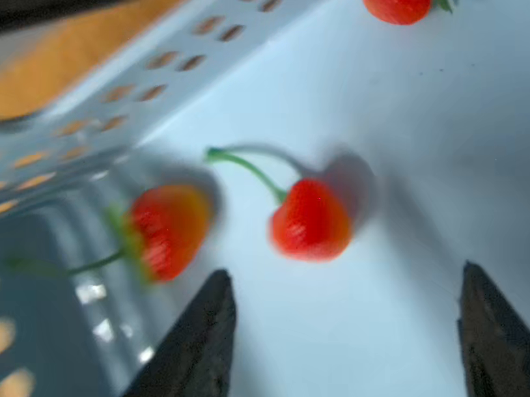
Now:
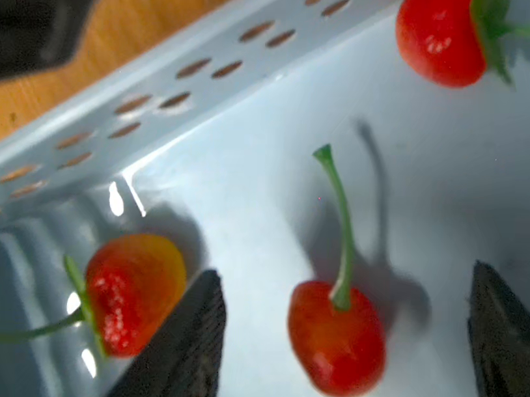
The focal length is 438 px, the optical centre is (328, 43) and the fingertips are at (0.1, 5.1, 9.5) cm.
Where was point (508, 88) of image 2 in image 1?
[451, 17]
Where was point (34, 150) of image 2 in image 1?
[88, 102]
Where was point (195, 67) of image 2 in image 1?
[208, 24]
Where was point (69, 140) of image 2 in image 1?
[114, 93]
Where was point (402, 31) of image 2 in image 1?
out of view
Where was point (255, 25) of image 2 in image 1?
out of view
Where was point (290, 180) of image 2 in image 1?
[287, 124]
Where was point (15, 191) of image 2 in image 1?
[67, 152]
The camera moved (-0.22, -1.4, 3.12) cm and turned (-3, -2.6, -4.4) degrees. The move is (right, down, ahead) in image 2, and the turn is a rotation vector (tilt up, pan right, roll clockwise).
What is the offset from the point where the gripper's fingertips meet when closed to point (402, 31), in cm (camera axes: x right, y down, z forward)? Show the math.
Same point in image 1: out of view, so can't triangulate
Estimated depth ≈ 11.0 cm
Right of the camera = (x - centre x) × depth / focal length = (402 - 328) × 11.0 / 438 = 1.9 cm
Down from the camera = (y - centre y) × depth / focal length = (31 - 43) × 11.0 / 438 = -0.3 cm
From the fingertips = (right, down, depth) - fingertips = (1.9, -0.3, 11.0) - (0.1, 5.1, 9.5) = (1.8, -5.4, 1.5) cm
Is that point where the fingertips would close? no
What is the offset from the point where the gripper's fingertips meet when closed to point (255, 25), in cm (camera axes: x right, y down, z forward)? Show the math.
Same point in image 1: out of view, so can't triangulate
Estimated depth ≈ 8.4 cm
Right of the camera = (x - centre x) × depth / focal length = (255 - 328) × 8.4 / 438 = -1.4 cm
Down from the camera = (y - centre y) × depth / focal length = (25 - 43) × 8.4 / 438 = -0.3 cm
From the fingertips = (right, down, depth) - fingertips = (-1.4, -0.3, 8.4) - (0.1, 5.1, 9.5) = (-1.5, -5.4, -1.1) cm
Is that point where the fingertips would close? no
